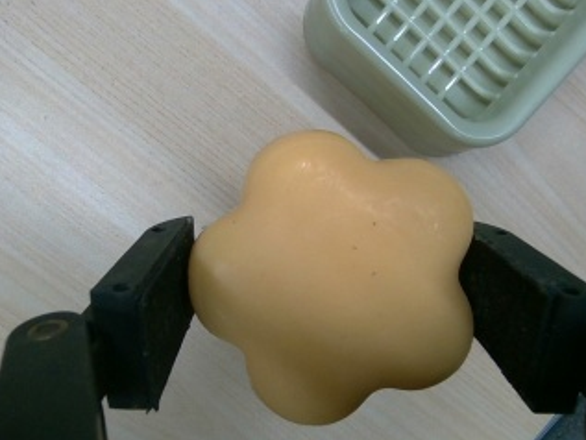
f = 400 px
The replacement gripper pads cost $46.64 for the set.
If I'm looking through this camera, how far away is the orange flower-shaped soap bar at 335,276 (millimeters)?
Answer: 78
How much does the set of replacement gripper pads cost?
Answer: $46.64
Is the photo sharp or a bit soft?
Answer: A bit soft
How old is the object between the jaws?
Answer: Can't tell from the photo
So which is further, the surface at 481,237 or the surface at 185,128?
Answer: surface at 185,128
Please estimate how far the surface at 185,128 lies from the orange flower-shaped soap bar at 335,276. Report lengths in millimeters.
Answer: 108
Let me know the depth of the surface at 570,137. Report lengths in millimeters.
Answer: 174
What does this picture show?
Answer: A gripper with black jaws holds a yellow-orange flower-shaped object above a light wood-grain surface, with a pale green plastic container with a grid nearby.
